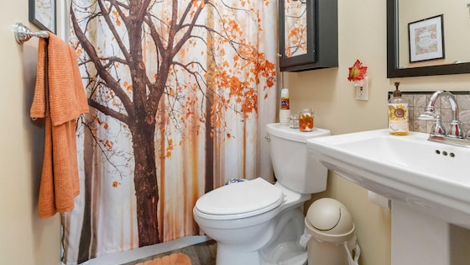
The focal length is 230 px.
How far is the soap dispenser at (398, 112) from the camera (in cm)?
91.6
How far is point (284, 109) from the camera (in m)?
1.53
